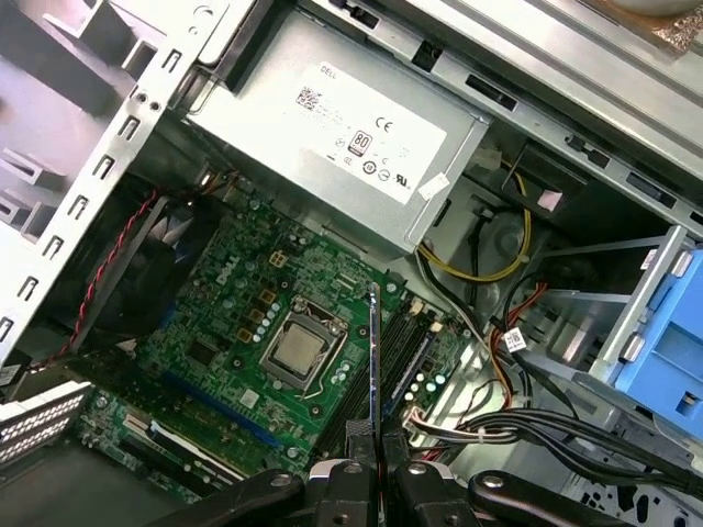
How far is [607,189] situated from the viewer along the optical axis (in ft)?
0.717

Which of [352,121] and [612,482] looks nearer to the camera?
[352,121]

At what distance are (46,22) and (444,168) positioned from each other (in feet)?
1.179

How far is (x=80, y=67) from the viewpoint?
0.331 m

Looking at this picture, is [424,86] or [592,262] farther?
[592,262]

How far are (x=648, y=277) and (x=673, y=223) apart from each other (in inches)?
1.17

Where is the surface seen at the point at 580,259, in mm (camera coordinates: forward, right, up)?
(304, 162, 6)

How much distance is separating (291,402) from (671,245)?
277 mm

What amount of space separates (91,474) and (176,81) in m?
0.299

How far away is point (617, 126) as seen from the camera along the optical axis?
0.654 ft

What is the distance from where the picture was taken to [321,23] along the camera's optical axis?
21.9 centimetres

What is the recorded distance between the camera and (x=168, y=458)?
35.0 centimetres

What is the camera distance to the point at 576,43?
14.60 inches

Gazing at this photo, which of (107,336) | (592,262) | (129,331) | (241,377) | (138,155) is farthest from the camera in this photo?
(241,377)

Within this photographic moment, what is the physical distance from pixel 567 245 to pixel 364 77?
236mm

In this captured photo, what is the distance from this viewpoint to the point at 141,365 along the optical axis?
354 millimetres

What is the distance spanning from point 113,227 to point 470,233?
0.268 m

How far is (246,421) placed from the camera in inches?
13.75

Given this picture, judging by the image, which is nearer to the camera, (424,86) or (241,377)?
(424,86)

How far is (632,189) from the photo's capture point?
8.27 inches

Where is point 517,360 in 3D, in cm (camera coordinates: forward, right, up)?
(28.5, 11.1, -6.1)

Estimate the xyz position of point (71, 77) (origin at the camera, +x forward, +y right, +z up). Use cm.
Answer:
(33.0, -21.2, 14.6)

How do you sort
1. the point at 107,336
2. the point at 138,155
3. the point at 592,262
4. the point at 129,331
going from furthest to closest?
the point at 592,262
the point at 129,331
the point at 107,336
the point at 138,155
